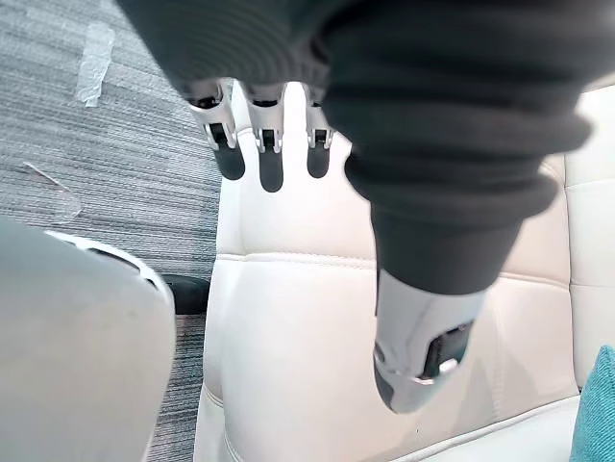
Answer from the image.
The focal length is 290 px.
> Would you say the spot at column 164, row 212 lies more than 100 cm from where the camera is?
No
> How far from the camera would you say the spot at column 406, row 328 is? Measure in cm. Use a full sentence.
Relative to the camera, the spot at column 406, row 328 sits at a depth of 7 cm.
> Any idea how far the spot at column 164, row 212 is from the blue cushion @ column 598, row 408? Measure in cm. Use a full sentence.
Between the spot at column 164, row 212 and the blue cushion @ column 598, row 408, the distance is 65 cm.
